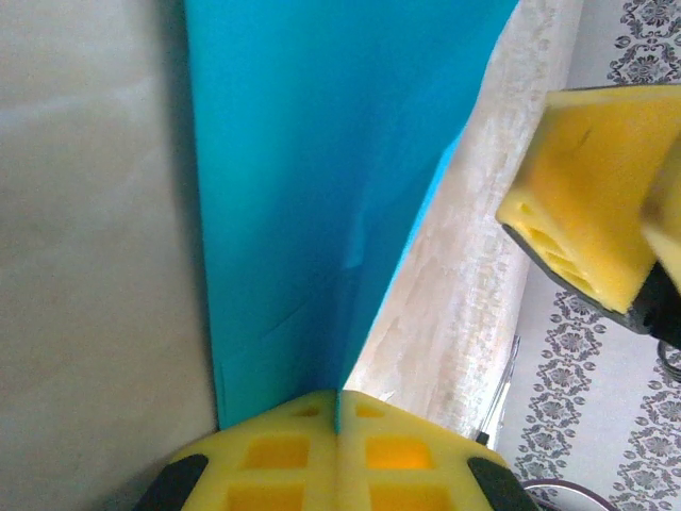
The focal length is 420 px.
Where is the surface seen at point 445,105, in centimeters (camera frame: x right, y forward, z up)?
(2.1, 8.0, 2.9)

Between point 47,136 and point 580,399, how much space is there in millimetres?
713

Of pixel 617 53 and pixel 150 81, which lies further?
pixel 617 53

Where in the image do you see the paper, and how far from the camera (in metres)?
[319, 192], 0.075 metres

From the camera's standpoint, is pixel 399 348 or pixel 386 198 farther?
pixel 399 348

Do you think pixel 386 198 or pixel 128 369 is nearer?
pixel 128 369

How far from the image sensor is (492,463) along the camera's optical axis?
0.061 metres

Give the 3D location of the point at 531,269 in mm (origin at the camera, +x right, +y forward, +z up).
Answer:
(277, 582, -15)

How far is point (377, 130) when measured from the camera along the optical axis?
0.255 ft

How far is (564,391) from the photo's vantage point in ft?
1.998

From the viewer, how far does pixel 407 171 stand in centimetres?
8.3

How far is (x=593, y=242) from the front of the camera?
0.295ft

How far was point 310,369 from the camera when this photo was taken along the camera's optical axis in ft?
0.284

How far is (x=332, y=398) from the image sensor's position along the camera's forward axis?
0.085 m

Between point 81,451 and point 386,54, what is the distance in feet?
0.246

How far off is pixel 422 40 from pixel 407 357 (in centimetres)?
11.6

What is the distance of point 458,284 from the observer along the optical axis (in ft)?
0.683
